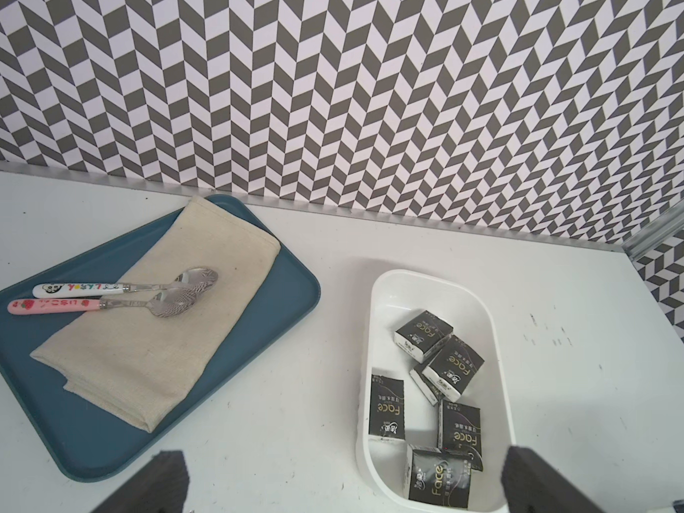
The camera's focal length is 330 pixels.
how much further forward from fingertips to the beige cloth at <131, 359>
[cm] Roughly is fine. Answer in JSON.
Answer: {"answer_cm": 21}
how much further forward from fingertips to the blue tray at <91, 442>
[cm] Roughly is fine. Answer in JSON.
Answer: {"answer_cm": 15}
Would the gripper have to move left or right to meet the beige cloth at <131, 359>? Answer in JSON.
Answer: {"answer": "left"}
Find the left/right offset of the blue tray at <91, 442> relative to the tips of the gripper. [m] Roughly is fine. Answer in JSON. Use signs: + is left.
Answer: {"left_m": 0.21}
